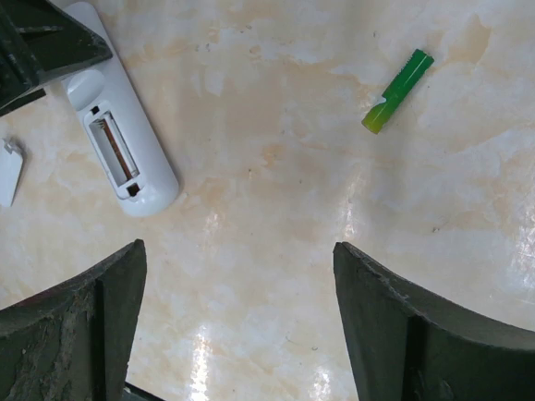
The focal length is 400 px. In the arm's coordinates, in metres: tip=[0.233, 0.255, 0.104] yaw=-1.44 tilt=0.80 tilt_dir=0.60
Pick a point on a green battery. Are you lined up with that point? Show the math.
Green battery: at (419, 62)
Where the gripper would land if lowered straight down: (308, 205)
Gap right in the picture ≈ 0.054 m
Gap up in the picture ≈ 0.076 m
Picture right, in the arm's axes = (cos(yaw), sin(yaw)) = (cos(-1.44), sin(-1.44)) = (0.130, -0.991)
Picture up, in the arm's axes = (-sin(yaw), cos(yaw)) = (0.991, 0.130)
Move = gap right · picture right + gap up · picture up = 0.054 · (0.130, -0.991) + 0.076 · (0.991, 0.130) = (0.082, -0.044) m
Goal = tip + move = (0.233, 0.255) + (0.082, -0.044) = (0.315, 0.211) m
Length of the move = √(0.082² + (-0.044)²) = 0.093 m
Lined up (within 0.02 m)? 0.093 ≥ 0.02, so no
